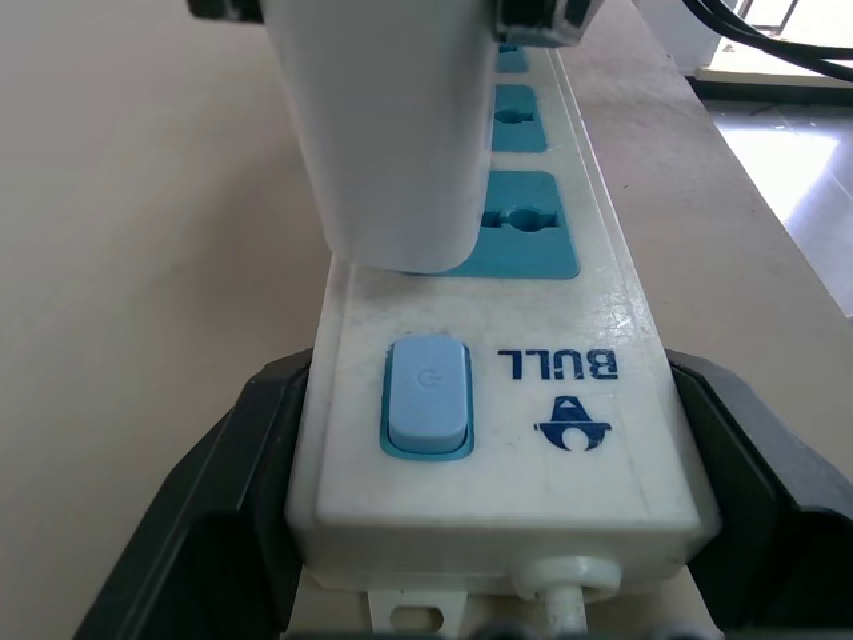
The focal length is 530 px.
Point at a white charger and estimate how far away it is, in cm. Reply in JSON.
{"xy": [388, 134], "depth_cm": 6.5}
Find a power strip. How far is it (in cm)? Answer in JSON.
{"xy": [587, 442], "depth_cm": 7.5}
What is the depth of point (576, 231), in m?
0.104
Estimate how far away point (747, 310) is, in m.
0.139
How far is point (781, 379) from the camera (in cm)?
12.4
